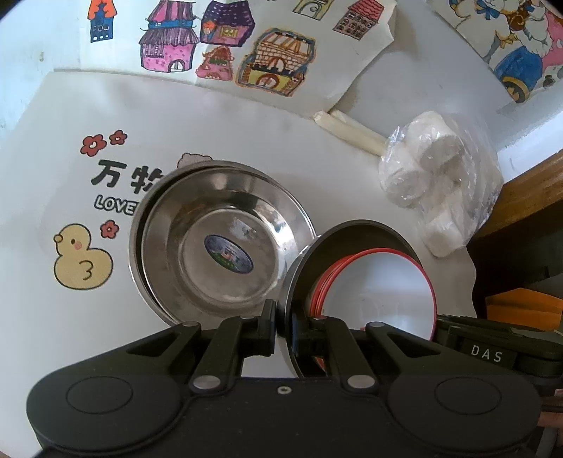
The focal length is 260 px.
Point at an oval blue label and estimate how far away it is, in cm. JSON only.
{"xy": [225, 252], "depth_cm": 24.4}
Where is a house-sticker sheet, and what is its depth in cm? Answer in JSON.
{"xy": [294, 56], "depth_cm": 27.2}
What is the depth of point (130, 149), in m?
0.243
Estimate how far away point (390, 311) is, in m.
0.164
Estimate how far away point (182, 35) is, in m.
0.229
